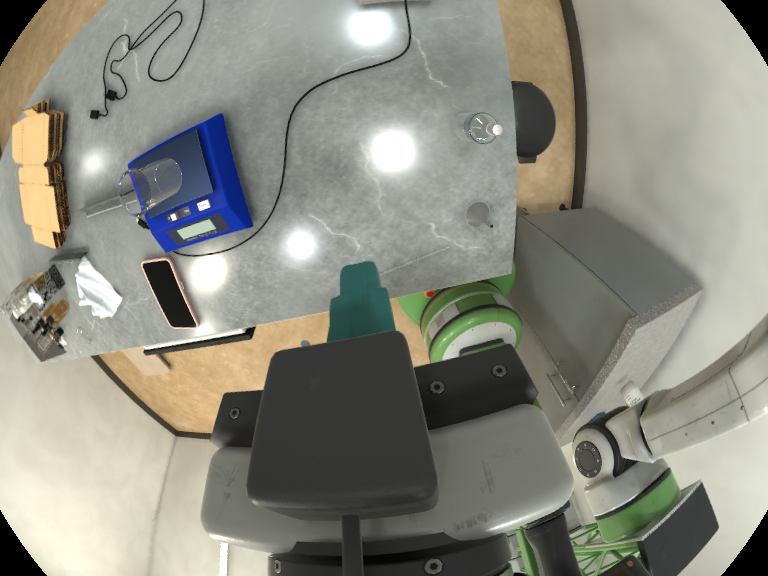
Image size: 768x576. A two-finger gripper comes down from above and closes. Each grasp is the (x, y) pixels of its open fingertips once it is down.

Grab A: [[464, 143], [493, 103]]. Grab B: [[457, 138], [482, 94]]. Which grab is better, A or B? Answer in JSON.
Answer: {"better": "A", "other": "slips"}

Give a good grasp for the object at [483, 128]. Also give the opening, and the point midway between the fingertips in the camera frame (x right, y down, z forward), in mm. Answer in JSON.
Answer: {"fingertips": [[481, 151], [483, 105]], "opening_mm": 54, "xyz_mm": [109, -176, 246]}

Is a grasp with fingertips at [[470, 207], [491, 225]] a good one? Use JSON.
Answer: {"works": true}

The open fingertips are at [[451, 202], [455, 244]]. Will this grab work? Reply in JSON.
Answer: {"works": false, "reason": "misses"}

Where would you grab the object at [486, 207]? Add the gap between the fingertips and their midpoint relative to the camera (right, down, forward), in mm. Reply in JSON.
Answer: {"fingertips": [[478, 196], [482, 237]], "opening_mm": 64, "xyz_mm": [137, -100, 355]}

